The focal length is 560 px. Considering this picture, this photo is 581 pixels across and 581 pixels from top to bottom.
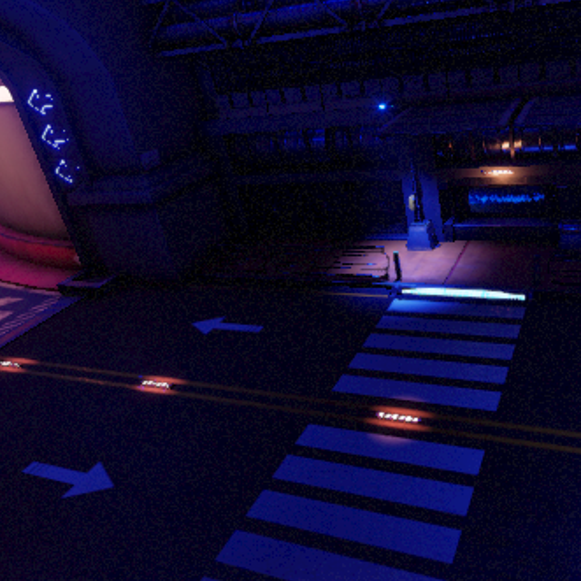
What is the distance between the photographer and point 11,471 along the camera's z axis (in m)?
16.3

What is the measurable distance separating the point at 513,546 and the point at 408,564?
1.98 meters

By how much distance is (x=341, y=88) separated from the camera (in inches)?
838

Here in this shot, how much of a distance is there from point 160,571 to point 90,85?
1741cm

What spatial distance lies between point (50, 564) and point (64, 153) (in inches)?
660

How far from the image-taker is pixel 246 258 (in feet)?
77.1

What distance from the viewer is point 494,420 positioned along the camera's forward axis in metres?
13.1

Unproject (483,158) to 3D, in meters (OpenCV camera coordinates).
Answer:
(7.59, -5.17, 20.71)

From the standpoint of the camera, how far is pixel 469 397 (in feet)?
45.9

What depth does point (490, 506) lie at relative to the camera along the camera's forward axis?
11.1m

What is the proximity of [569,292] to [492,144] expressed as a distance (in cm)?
636

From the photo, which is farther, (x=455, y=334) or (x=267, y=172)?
(x=267, y=172)

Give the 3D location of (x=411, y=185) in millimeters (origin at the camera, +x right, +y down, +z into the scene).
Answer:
(4885, -4216, 21623)

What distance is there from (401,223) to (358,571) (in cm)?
1544

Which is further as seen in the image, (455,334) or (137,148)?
(137,148)

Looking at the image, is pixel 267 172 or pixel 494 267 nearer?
pixel 494 267

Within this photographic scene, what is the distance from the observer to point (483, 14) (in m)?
17.3

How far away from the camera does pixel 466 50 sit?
1829cm

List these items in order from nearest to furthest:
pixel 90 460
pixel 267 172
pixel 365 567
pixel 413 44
pixel 365 567
pixel 90 460
pixel 413 44
pixel 267 172

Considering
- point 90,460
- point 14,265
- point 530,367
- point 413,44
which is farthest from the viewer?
point 14,265

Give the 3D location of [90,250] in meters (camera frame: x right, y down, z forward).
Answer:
(-8.53, -1.92, 27.07)

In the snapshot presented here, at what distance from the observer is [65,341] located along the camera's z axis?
73.5 ft

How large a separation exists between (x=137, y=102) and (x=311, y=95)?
666 centimetres
